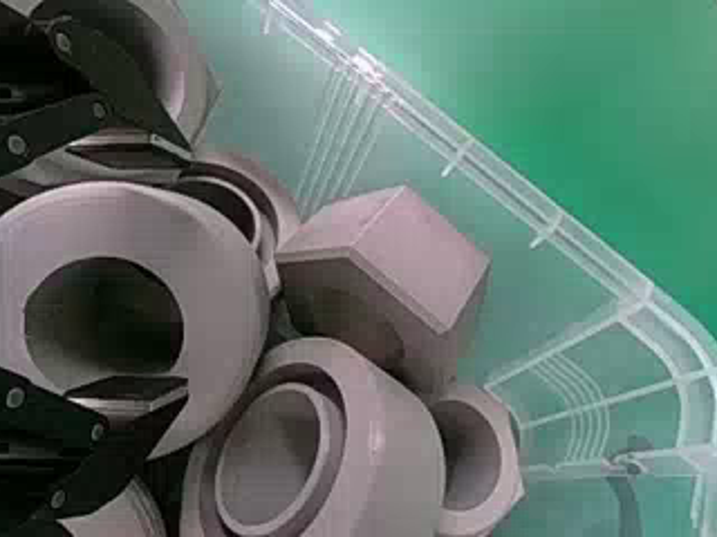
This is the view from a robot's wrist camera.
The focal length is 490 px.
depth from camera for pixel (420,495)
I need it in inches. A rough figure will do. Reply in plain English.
The camera sees pixel (420,495) at a depth of 7 inches.
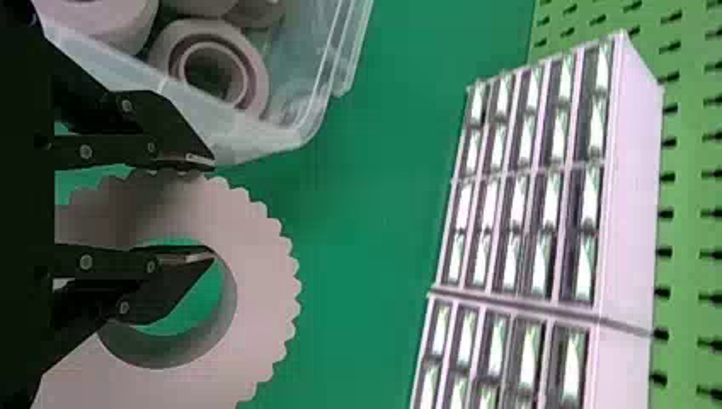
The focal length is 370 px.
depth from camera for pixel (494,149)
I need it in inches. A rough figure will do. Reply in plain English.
The camera sees pixel (494,149) at a depth of 20 inches.
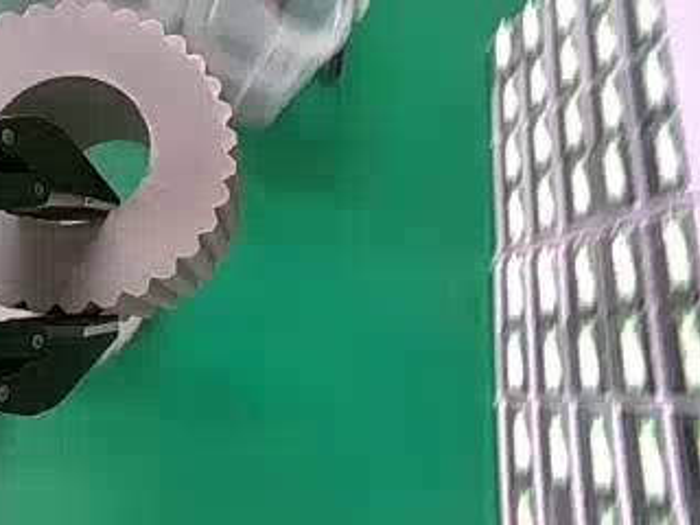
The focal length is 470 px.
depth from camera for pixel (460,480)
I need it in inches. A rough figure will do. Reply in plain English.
The camera sees pixel (460,480) at a depth of 19 inches.
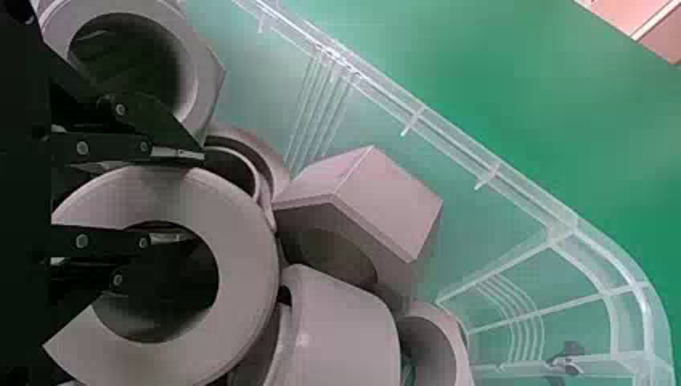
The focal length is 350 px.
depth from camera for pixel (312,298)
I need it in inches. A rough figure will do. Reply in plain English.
The camera sees pixel (312,298) at a depth of 6 inches.
